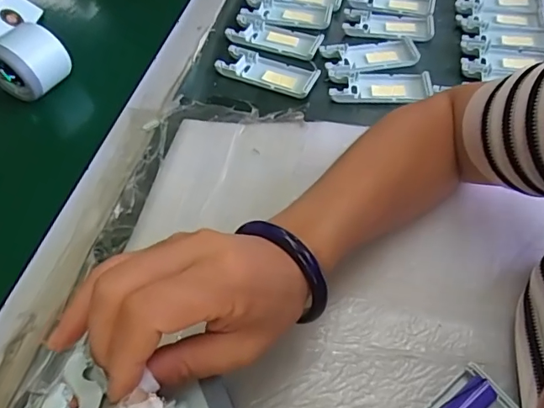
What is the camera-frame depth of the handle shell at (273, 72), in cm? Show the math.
Edge pixels: (216, 60), (312, 87)
True span across the view ≈ 10.4 cm
Apparent span = √((312 - 216)² + (87 - 60)²) = 100 px
Focal length ≈ 470 px
Distance from the camera = focal length × true span / apparent span = 470 × 10.4 / 100 = 48.9 cm
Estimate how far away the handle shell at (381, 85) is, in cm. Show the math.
Edge pixels: (328, 91), (434, 87)
True span across the view ≈ 10.9 cm
Apparent span = √((434 - 328)² + (91 - 87)²) = 106 px
Distance from the camera = focal length × true span / apparent span = 470 × 10.9 / 106 = 48.3 cm
